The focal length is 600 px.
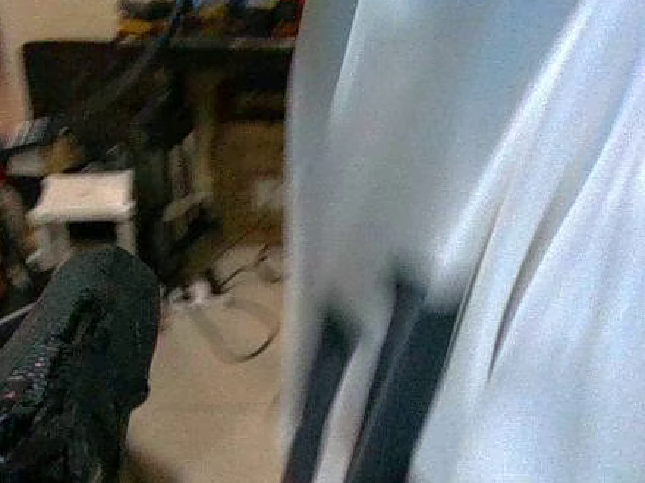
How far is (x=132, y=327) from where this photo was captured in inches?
3.29

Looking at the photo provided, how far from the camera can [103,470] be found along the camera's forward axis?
0.229 feet

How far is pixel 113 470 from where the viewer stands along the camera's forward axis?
72 mm

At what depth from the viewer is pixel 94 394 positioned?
0.233 ft

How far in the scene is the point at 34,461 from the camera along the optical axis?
6.0 cm

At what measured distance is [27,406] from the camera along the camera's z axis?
61mm

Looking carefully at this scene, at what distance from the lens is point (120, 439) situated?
74 mm

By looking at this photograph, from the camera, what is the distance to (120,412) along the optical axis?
3.01 inches

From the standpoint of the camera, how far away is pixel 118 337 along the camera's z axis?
0.259 ft
